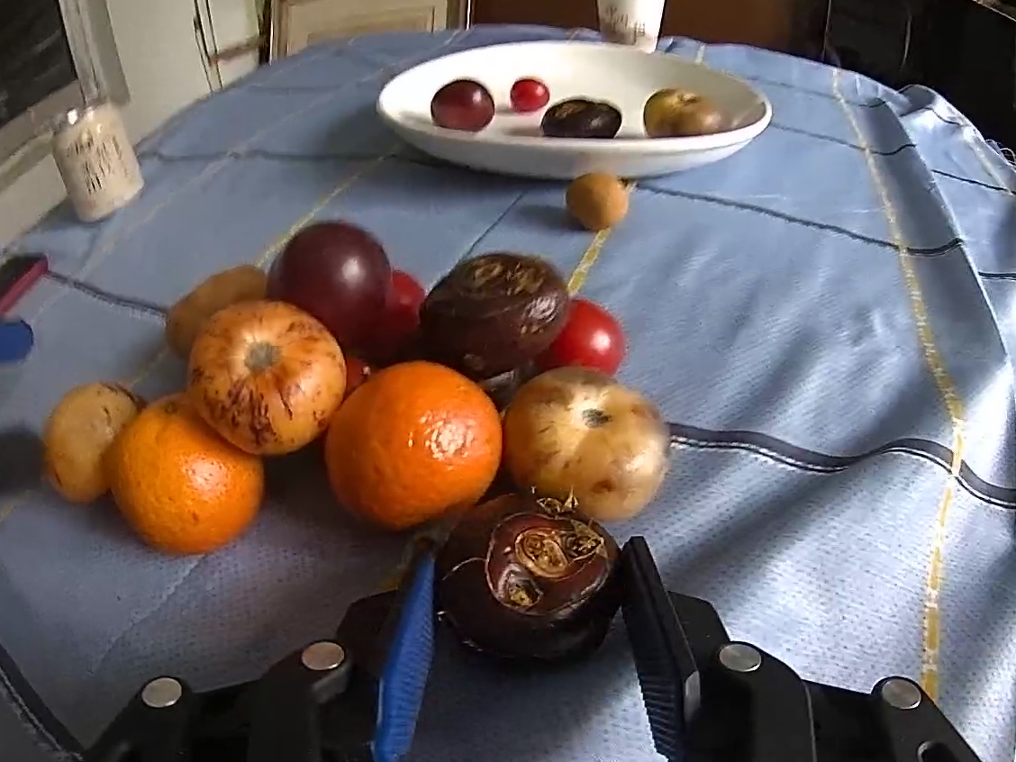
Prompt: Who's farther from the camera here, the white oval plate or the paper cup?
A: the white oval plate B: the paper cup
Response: B

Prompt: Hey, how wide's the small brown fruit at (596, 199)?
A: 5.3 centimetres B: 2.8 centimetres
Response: B

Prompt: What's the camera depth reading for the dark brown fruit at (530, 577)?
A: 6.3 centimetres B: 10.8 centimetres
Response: B

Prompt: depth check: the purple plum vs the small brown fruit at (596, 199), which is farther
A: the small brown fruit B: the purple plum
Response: A

